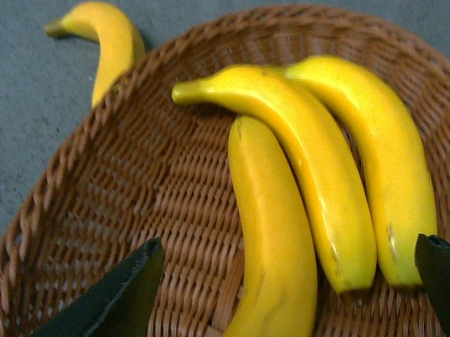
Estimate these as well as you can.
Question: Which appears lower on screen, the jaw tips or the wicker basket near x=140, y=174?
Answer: the jaw tips

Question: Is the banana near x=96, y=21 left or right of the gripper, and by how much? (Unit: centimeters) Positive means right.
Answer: -16.2

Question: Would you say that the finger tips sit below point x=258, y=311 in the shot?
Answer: no

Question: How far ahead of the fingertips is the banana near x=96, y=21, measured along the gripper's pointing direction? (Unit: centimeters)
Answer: 26.1

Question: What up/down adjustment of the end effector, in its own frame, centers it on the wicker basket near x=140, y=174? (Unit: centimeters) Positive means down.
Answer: 4.3

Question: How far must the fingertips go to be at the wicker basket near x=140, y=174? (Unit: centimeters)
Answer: 15.5

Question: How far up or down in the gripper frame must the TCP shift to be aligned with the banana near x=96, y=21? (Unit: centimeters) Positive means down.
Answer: -4.6

